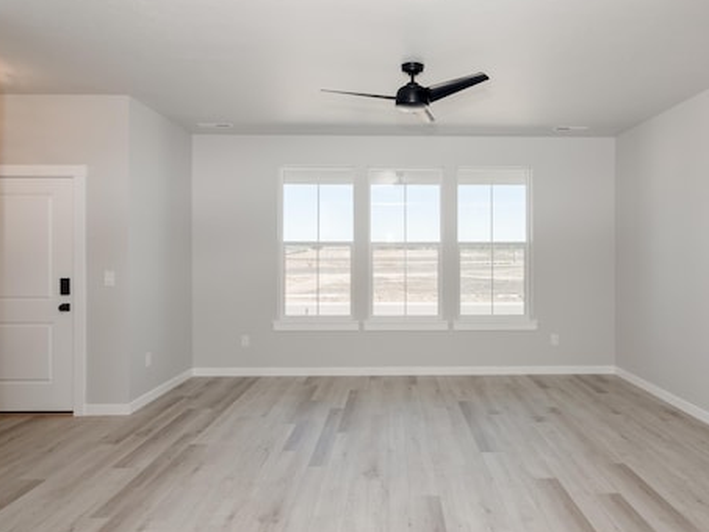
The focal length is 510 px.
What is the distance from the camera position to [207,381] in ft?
19.5

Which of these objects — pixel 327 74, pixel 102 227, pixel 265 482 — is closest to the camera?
pixel 265 482

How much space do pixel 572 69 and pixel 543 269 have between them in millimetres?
2749

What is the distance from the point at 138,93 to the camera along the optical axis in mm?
4642

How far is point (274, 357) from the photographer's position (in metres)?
6.12

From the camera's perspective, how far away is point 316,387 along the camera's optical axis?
18.2 ft

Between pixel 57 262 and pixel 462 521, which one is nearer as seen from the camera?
pixel 462 521

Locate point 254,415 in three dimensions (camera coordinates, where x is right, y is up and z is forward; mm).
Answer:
(-856, -1306, 4633)

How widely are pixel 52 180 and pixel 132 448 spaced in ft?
8.04

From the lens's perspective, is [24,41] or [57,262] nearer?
[24,41]

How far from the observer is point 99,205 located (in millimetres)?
4772

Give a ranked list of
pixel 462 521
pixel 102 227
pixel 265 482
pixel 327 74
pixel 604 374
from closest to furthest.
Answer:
pixel 462 521
pixel 265 482
pixel 327 74
pixel 102 227
pixel 604 374

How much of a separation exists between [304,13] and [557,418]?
3.65 meters

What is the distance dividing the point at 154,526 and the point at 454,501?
5.23 feet

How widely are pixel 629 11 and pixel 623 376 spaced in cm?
418

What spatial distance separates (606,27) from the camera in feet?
9.76

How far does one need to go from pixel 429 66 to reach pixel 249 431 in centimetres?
314

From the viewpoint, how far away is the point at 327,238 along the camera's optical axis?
20.1ft

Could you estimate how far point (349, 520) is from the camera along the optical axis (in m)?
2.74

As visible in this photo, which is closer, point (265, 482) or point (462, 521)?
point (462, 521)

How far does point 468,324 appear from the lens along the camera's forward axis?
5951 millimetres

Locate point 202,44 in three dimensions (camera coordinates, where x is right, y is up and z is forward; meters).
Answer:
(-0.98, 1.46, 3.49)

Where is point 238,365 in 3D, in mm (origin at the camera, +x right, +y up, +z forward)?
(-1313, -1149, 6147)
